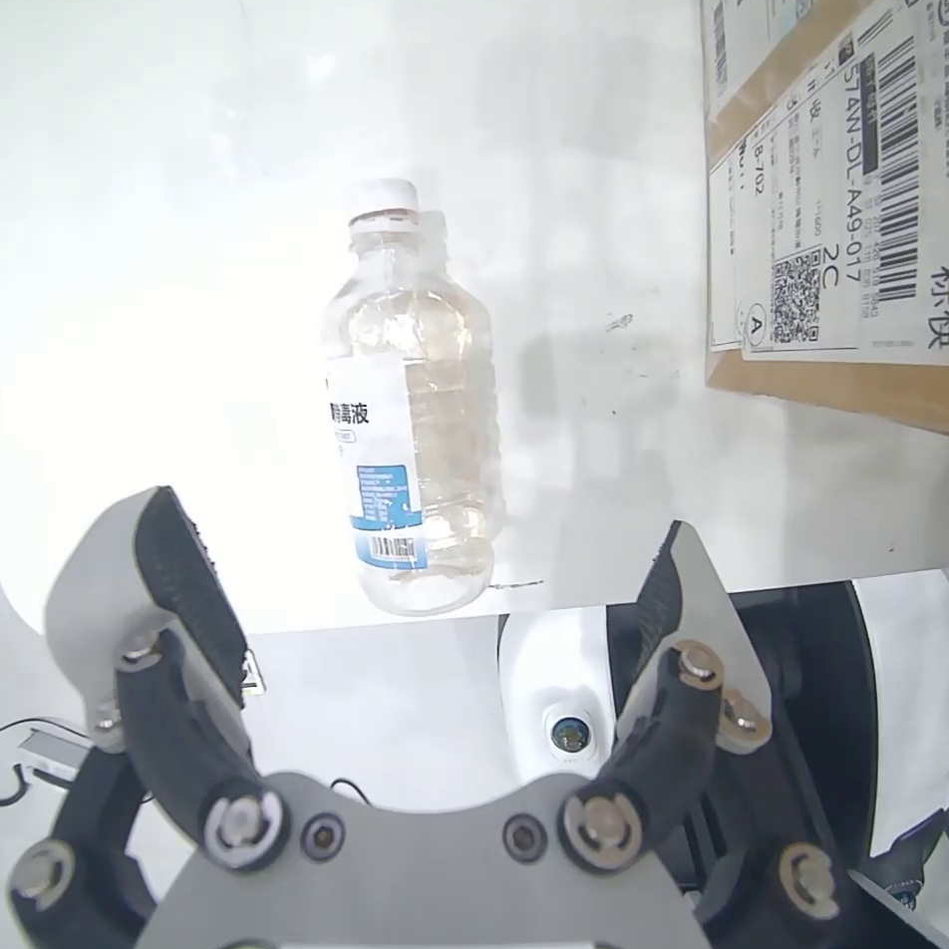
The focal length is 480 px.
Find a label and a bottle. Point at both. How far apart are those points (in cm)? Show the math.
Label: at (364, 386), depth ≈ 18.6 cm
Bottle: at (404, 338), depth ≈ 18.7 cm
Difference across the image ≈ 2.5 cm
Depth difference = 18.7 − 18.6 = 0.1 cm
Straight-line distance = √(difference across the image² + depth difference²) = √(2.5² + 0.1²) = 2.5 cm
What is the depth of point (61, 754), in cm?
117.5
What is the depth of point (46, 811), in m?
1.308
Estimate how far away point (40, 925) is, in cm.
5.6
